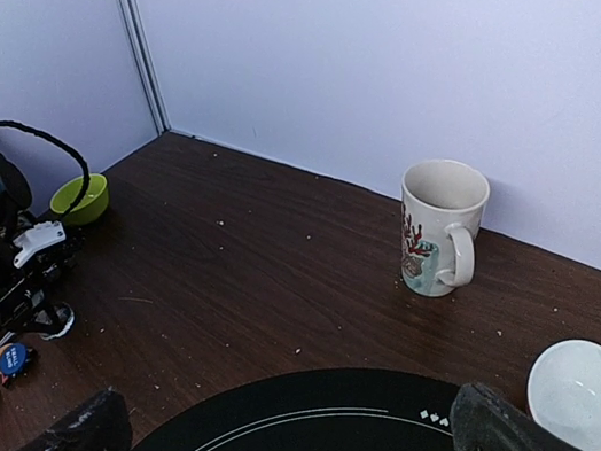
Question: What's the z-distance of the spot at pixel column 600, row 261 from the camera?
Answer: I'd estimate 0.419 m.

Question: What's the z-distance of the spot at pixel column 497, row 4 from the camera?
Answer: I'd estimate 0.341 m.

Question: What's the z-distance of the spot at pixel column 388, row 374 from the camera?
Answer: I'd estimate 0.368 m.

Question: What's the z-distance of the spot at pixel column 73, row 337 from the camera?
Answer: I'd estimate 0.432 m.

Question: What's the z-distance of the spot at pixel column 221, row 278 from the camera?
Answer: I'd estimate 0.495 m.

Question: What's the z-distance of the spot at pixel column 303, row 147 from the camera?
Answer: I'd estimate 0.651 m.

